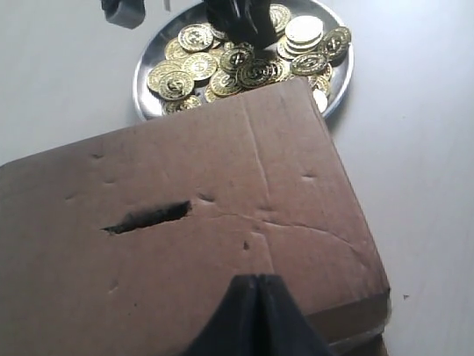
Would a gripper entering from the right border of the photo reach the box at x=119, y=235 sooner than one entering from the left border?
Answer:
No
If the plate at x=147, y=103 were knocked straight sideways toward the closer of the photo's left and right edges, which edge would it head for, right or left?
Answer:
Left
